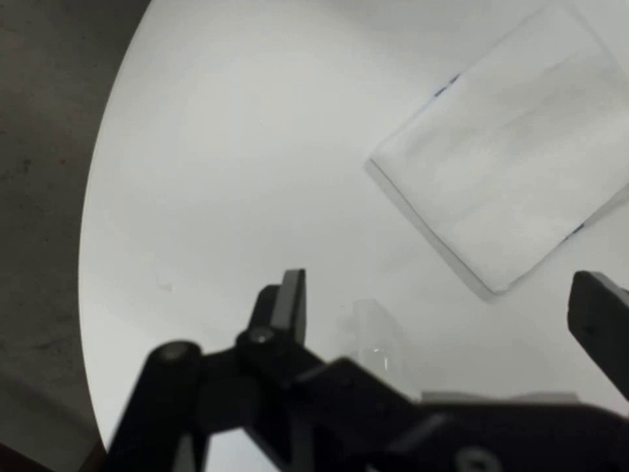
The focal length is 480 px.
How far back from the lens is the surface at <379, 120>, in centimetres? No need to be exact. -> 35 centimetres
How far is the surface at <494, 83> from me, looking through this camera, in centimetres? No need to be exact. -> 34 centimetres
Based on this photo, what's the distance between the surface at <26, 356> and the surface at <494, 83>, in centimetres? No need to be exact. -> 144 centimetres
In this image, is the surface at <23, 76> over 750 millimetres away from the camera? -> yes
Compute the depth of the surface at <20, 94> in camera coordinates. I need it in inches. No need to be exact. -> 48 inches
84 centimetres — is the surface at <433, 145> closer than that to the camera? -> yes
